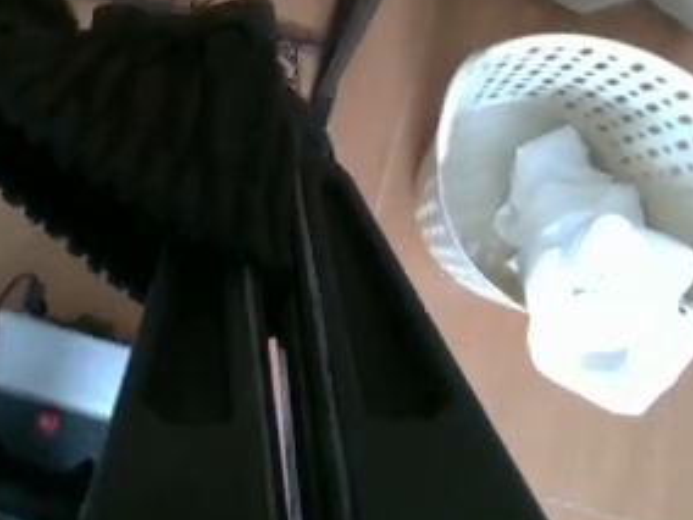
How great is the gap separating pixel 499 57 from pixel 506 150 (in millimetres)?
332

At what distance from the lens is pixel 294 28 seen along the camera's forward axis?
4.428ft

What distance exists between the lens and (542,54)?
1.124 metres

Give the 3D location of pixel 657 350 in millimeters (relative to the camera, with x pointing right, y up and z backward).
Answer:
(364, -105, -1037)

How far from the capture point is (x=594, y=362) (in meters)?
1.042

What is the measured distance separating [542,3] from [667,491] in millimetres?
837

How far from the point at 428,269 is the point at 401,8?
450 mm

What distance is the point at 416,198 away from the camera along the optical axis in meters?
1.324

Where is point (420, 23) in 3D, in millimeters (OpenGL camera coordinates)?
(125, 408, -1389)

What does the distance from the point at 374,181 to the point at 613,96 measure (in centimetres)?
38.1

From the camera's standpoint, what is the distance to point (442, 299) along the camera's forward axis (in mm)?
1383

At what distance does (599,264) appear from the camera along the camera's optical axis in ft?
3.414

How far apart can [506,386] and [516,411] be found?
0.139ft

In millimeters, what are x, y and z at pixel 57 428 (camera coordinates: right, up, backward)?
(-379, -223, -1017)

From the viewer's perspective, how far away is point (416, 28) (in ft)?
4.554

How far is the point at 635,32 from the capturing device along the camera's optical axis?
1.438 m

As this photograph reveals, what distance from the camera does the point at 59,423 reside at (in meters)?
1.018
